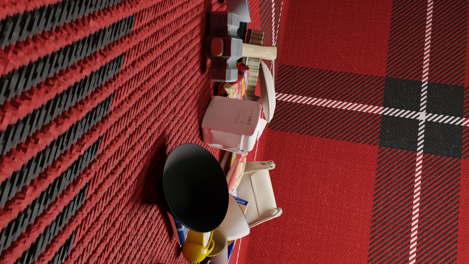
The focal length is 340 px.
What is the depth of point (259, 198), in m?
1.111
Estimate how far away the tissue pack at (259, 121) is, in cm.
110.6
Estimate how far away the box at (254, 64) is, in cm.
94.1
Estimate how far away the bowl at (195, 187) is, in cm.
47.3
